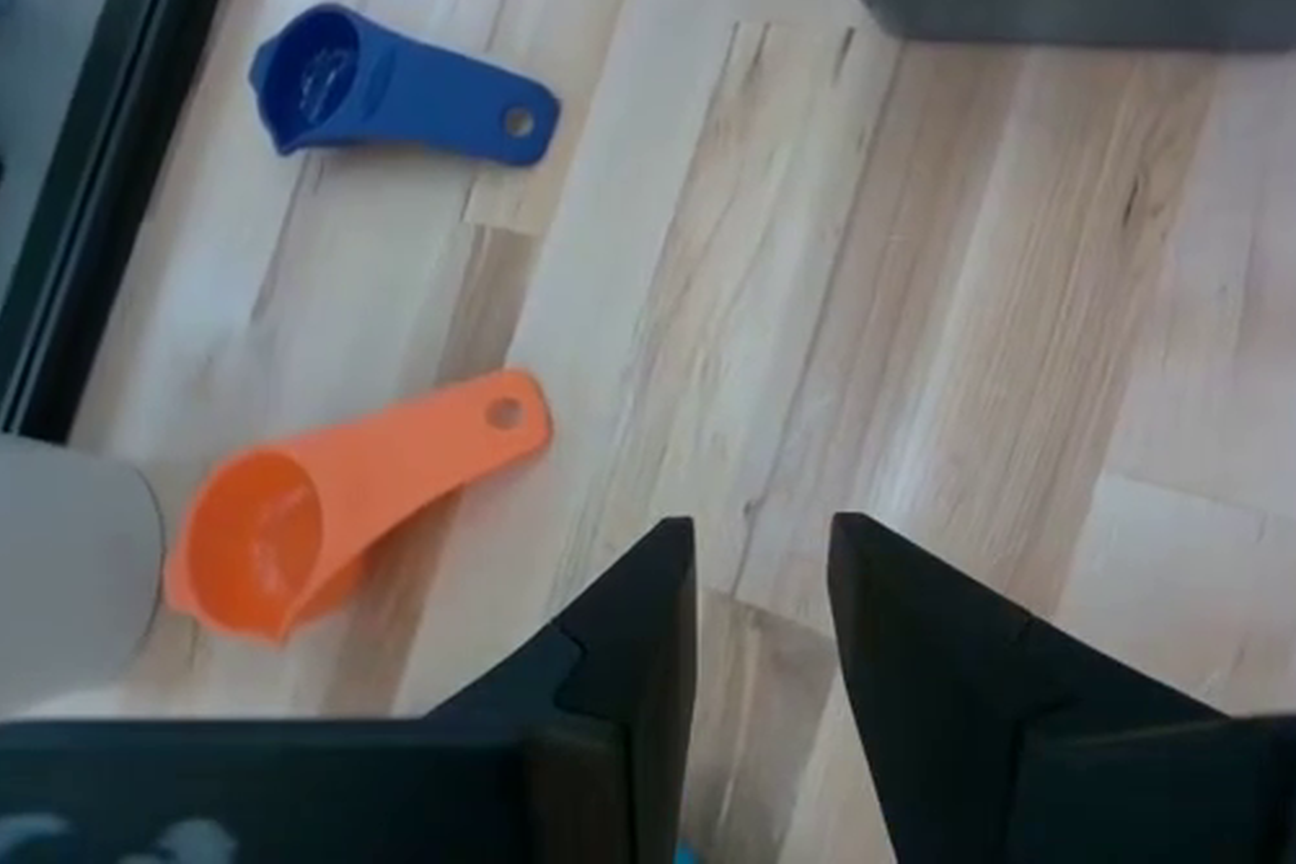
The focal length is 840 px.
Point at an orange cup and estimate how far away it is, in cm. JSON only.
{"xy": [267, 580], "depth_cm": 27.9}
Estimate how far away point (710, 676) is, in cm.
22.4
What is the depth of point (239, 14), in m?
0.370
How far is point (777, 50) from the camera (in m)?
0.247
